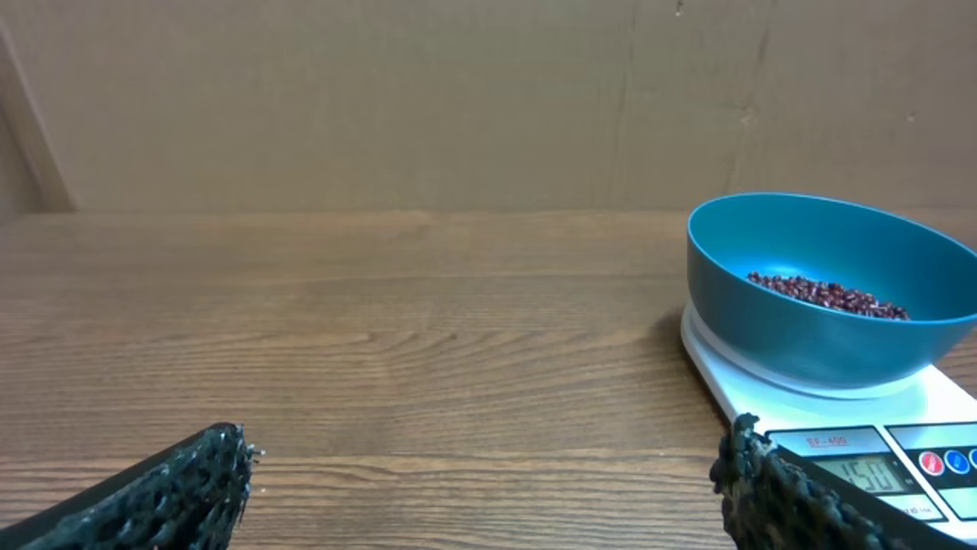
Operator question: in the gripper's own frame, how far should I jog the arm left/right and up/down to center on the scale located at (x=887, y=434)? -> The sideways and vertical offset from the gripper's axis to the scale located at (x=887, y=434) is 22.9 centimeters right and 13.4 centimeters down.
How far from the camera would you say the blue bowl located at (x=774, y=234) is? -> It's roughly 38.7 centimeters from the lens.
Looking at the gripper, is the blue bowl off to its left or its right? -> For the blue bowl, it's right.
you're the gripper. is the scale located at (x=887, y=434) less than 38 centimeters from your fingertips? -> yes
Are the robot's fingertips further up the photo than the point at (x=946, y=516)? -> Yes.
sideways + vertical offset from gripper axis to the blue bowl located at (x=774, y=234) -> Move the gripper 22.3 centimeters right and 6.9 centimeters down.
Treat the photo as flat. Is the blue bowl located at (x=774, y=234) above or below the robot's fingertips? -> The blue bowl located at (x=774, y=234) appears above the robot's fingertips in the photo.
